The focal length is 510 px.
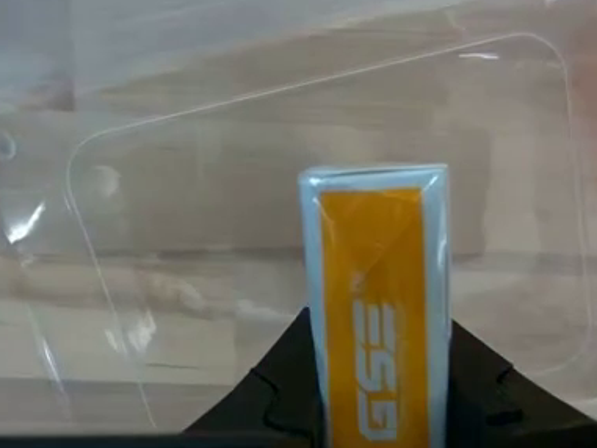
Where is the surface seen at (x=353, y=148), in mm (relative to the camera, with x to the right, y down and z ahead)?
(16, -23, 152)

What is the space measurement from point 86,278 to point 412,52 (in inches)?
4.78

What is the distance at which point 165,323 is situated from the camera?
166 mm

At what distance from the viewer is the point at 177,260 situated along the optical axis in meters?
0.161

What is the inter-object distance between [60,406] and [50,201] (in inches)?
2.82

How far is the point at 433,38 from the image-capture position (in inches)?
5.71

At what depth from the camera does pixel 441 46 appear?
14.5 cm

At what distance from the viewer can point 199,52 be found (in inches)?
5.77

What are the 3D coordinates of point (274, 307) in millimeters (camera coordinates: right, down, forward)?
(-8, 27, 164)

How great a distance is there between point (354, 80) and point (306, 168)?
29 mm

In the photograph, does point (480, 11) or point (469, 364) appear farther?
point (480, 11)

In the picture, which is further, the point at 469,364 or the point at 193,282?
the point at 193,282

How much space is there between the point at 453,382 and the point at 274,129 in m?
0.100

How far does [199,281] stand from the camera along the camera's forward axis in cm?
16.3

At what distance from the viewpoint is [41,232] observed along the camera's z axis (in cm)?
15.9

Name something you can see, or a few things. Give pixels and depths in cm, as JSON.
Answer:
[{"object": "orange card", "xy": [379, 312], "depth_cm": 6.8}]

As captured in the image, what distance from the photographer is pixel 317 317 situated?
0.070 m

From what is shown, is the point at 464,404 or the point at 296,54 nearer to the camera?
the point at 464,404
